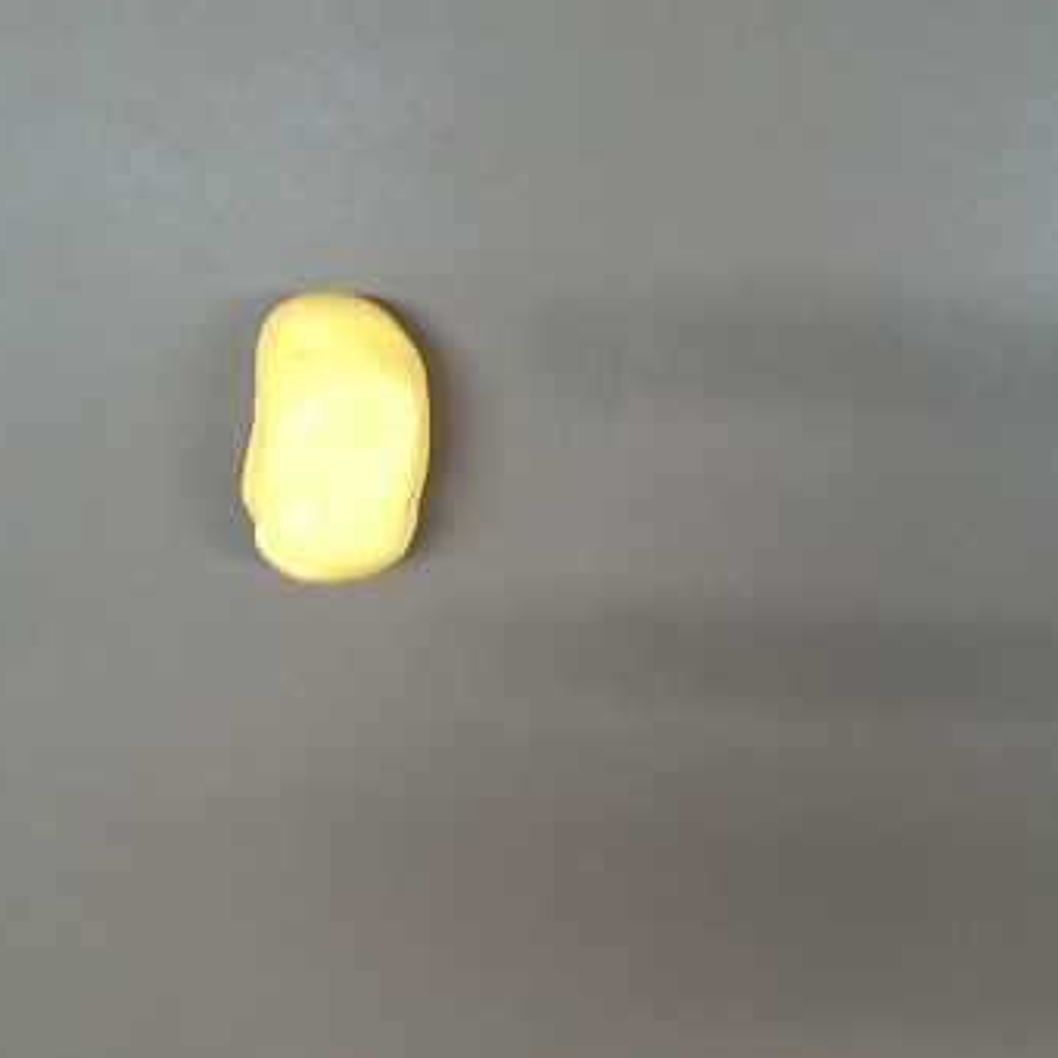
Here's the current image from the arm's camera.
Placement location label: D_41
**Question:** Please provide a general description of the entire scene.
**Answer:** A single yellow, rounded, oblong object resembling a potato rests on a plain grey surface. It lies to the left of the centre of the view, and the rest of the surface is empty apart from soft shadows and faint reflections.

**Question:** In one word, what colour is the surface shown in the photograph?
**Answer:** Grey

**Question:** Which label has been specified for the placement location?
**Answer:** The specified placement label is D_41.

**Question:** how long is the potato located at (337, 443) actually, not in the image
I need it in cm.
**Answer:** Approximately 8.9 cm.

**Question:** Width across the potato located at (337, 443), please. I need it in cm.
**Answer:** 5.5 cm, roughly.

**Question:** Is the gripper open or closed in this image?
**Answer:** No gripper is visible.

